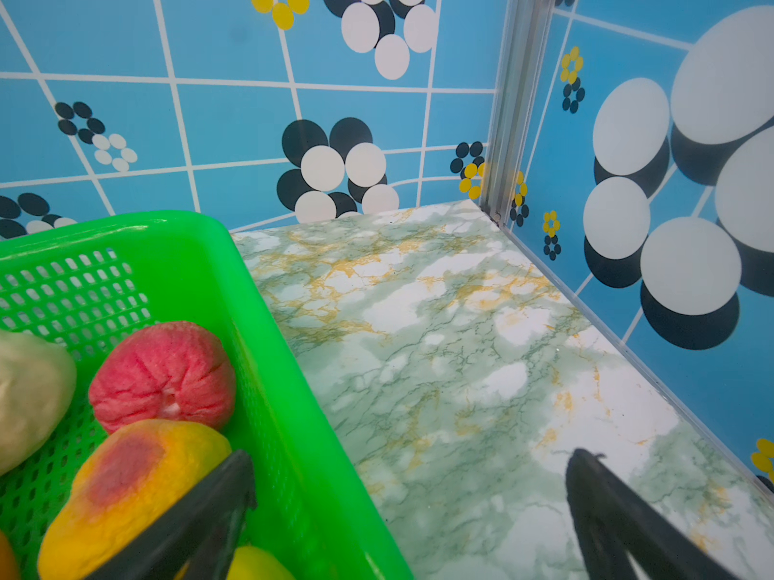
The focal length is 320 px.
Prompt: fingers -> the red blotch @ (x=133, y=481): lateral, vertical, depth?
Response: Roughly 11.0 centimetres to the left, 4.0 centimetres down and 2.2 centimetres forward.

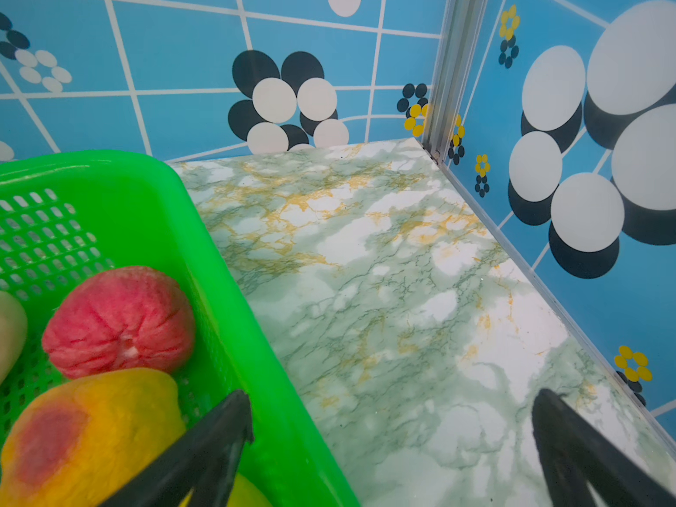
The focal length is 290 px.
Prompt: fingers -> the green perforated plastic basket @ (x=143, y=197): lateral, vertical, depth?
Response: Roughly 18.0 centimetres to the left, 1.7 centimetres up and 14.5 centimetres forward.

